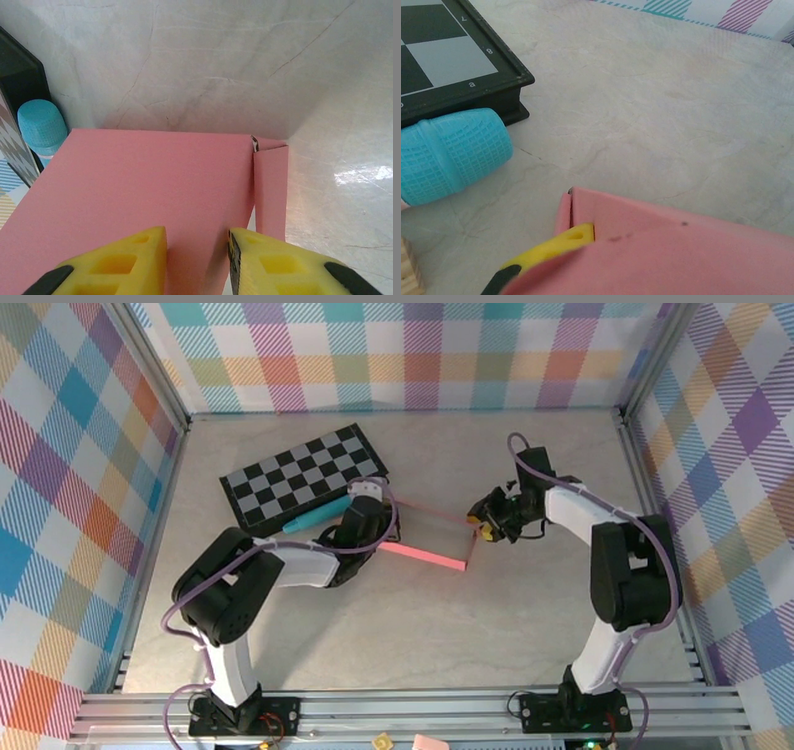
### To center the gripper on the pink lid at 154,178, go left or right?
Left

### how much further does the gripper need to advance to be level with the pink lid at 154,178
0.044 m

